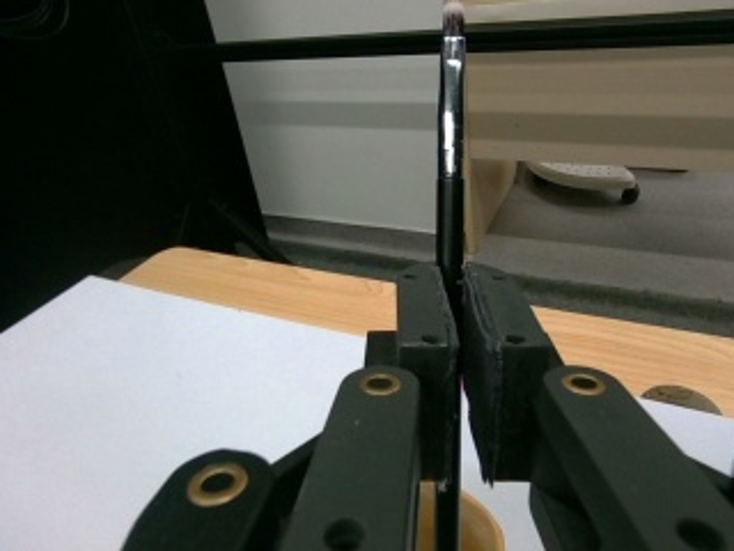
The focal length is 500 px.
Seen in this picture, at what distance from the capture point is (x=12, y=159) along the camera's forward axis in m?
1.043

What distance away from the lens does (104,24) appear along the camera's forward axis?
1.152 meters

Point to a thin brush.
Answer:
(450, 127)

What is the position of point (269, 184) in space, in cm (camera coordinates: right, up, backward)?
(-33.3, 31.4, -176.1)

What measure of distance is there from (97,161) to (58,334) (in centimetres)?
87.6

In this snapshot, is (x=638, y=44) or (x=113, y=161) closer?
(x=638, y=44)

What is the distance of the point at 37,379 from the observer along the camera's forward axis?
0.411 m

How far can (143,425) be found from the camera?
35.0 cm

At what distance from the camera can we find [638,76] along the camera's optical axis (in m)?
1.104

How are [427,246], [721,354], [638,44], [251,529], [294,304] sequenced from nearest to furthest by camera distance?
[251,529] < [721,354] < [294,304] < [638,44] < [427,246]

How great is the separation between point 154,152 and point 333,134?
0.502m

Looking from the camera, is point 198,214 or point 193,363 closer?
point 193,363

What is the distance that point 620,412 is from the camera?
0.061 meters

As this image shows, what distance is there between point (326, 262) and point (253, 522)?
5.341 ft

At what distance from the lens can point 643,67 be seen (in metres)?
1.090

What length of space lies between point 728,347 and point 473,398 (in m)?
0.351

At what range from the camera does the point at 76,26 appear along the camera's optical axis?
3.615ft

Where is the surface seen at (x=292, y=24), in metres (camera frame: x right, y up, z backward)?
(-0.195, 0.669, -1.341)
